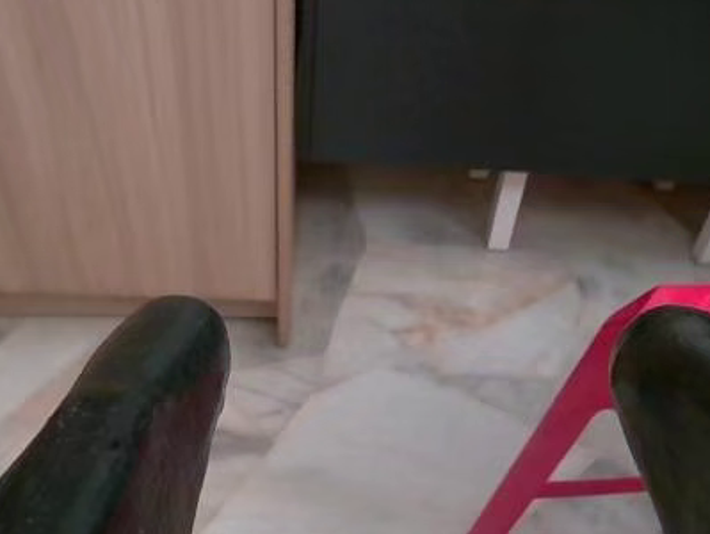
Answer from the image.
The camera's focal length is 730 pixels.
Along the camera's viewing axis, the surface at 59,285 is 99.6 centimeters out.
Along the camera's viewing axis, the surface at 483,440 is 97.5 centimeters out.
From the camera's viewpoint, the closer of the surface at 198,485 and the surface at 422,59 is the surface at 198,485.
The estimated distance from the surface at 134,210 to the surface at 59,285 is 17.7 centimeters.
In this image, the depth of the surface at 130,47 is roughly 78.9 centimeters.
The image puts the surface at 2,214 at a depth of 92.0 centimeters.
